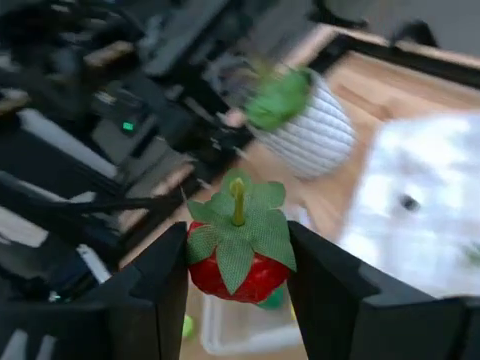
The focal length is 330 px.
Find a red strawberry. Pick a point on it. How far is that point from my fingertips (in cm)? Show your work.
Where the fingertips would meet: at (240, 236), depth ≈ 10.9 cm
Red strawberry: at (235, 259), depth ≈ 8.8 cm
Forward = object depth − fingertip depth = 8.8 − 10.9 = -2.1 cm
Right of the fingertips ≈ -0.3 cm
Down from the fingertips ≈ 0.3 cm
Distance = √(forward² + right² + down²) = √((-2.1)² + (-0.3)² + 0.3²) = 2.1 cm
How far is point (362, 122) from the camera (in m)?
0.538
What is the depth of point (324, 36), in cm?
76.0
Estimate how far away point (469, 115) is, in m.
0.391
